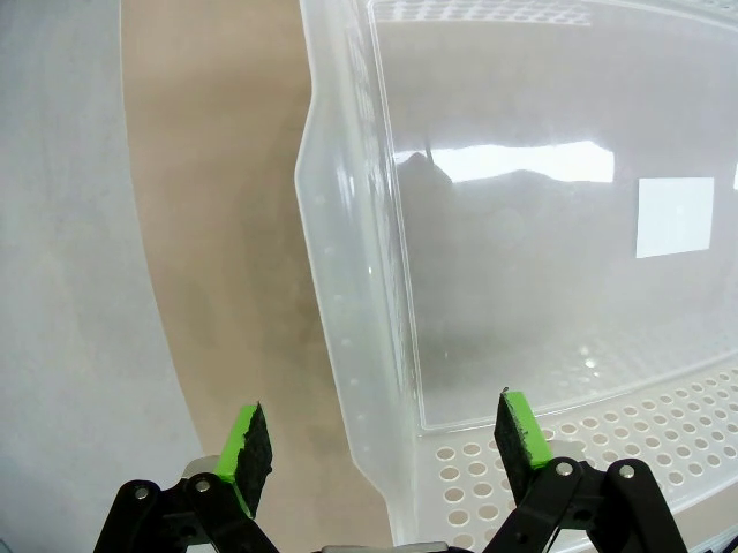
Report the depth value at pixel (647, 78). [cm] 13.8 cm
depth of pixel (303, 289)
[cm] 16.1 cm
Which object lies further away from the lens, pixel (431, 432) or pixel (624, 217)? pixel (431, 432)
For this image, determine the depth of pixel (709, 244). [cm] 17.0 cm
